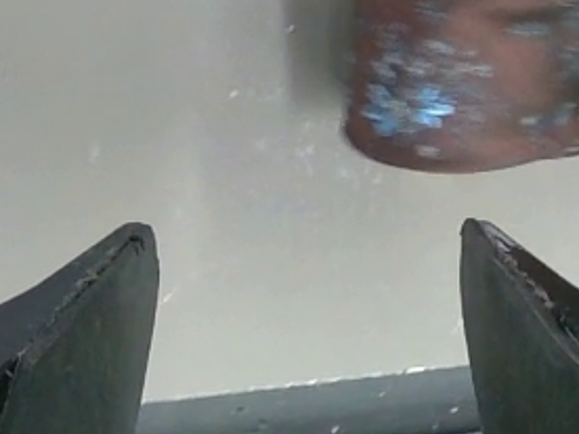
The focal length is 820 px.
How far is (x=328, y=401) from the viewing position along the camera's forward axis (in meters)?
0.27

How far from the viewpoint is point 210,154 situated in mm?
223

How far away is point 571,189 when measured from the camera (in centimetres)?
25.6

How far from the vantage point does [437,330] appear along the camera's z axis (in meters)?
0.26

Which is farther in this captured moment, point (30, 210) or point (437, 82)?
point (30, 210)

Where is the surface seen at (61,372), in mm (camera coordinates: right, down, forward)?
(-26, 18, 97)

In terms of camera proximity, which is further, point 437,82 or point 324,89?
point 324,89

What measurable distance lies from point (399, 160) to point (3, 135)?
10.1 cm

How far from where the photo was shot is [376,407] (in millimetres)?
271

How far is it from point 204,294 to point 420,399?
8.5 cm

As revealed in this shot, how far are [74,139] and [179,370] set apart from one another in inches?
2.97

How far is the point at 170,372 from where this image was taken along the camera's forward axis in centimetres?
24.4

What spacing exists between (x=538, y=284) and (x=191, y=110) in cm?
12.8

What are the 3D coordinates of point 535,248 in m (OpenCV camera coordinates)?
(0.078, 0.010, 0.261)

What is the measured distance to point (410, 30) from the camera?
0.630 feet

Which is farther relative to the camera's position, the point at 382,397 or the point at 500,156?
the point at 382,397

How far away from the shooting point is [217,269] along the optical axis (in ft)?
0.77

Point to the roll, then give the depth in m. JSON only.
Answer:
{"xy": [500, 40], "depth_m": 0.189}
